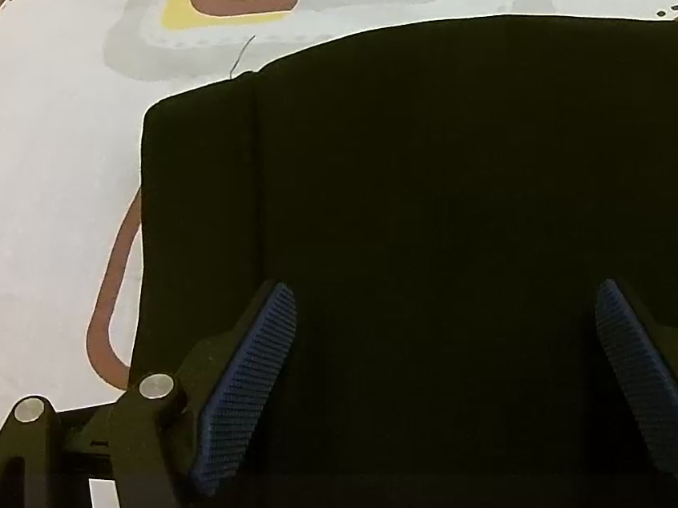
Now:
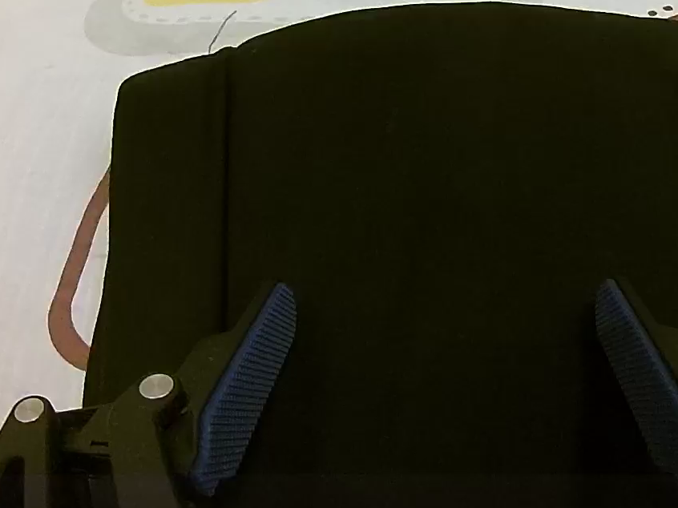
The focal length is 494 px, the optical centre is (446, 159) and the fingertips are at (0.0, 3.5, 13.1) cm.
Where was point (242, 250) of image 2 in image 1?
[276, 270]
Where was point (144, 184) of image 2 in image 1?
[175, 207]
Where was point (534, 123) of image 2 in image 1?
[552, 135]
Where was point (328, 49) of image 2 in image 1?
[346, 69]
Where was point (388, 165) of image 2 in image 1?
[412, 183]
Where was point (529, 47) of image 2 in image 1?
[543, 58]
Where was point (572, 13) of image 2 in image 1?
[579, 21]
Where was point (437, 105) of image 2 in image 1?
[457, 122]
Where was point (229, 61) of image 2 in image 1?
[252, 85]
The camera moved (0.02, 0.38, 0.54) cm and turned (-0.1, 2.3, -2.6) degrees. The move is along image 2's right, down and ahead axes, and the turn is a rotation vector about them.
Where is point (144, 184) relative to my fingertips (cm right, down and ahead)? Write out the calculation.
In image 1: (175, 207)
Lens distortion: too large to triangulate
Depth by eye ≈ 13.6 cm
Right of the camera ≈ -9.6 cm
Down from the camera ≈ 0.8 cm
Offset = (right, down, depth) − fingertips = (-9.6, 0.8, 13.6) − (0.0, 3.5, 13.1) = (-9.6, -2.7, 0.5) cm
Would the fingertips close on that exact spot? no
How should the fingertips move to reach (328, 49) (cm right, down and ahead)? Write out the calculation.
In image 1: (346, 69)
Lens distortion: too large to triangulate
Depth by eye ≈ 16.3 cm
Right of the camera ≈ -4.1 cm
Down from the camera ≈ -3.8 cm
Offset = (right, down, depth) − fingertips = (-4.1, -3.8, 16.3) − (0.0, 3.5, 13.1) = (-4.1, -7.3, 3.2) cm
Would the fingertips close on that exact spot? no
